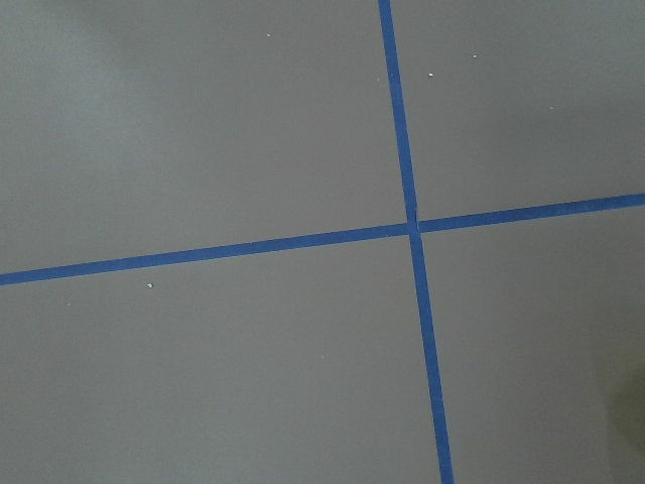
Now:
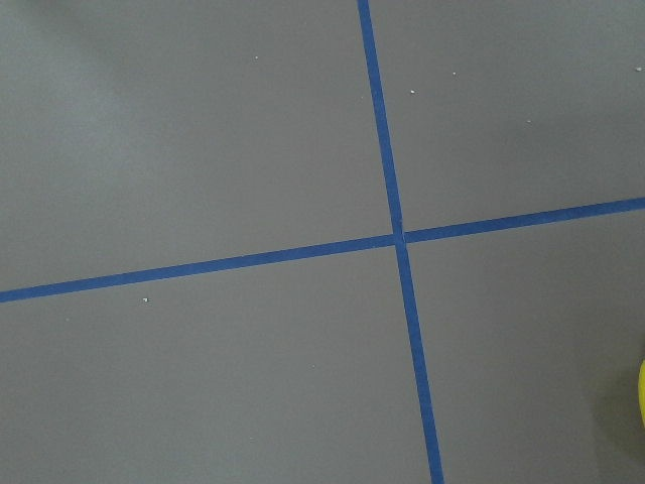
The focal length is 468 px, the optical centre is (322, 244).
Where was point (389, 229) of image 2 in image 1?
[403, 217]
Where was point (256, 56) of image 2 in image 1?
[268, 34]
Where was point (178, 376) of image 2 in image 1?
[182, 364]
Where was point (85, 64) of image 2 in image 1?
[89, 38]
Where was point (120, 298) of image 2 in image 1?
[123, 283]
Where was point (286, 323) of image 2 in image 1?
[295, 312]
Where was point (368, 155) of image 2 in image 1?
[383, 140]
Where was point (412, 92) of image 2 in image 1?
[430, 75]
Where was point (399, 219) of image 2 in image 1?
[414, 207]
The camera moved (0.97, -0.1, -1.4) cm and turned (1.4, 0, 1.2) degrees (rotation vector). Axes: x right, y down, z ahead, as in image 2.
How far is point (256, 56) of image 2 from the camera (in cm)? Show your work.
Match in image 1: (268, 34)
Lens distortion: small
Corrected for the turn = (268, 34) rotated by (-1.4, 0, -1.2) degrees = (264, 49)
Shift in x = 264 - 256 = 8 px, too small to triangulate
Estimated depth ≈ 43.7 cm
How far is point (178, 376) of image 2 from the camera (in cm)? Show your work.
Match in image 1: (182, 364)
Lens distortion: small
Corrected for the turn = (182, 364) rotated by (-1.4, 0, -1.2) degrees = (184, 379)
Shift in x = 184 - 178 = 6 px, too small to triangulate
Estimated depth ≈ 41.9 cm
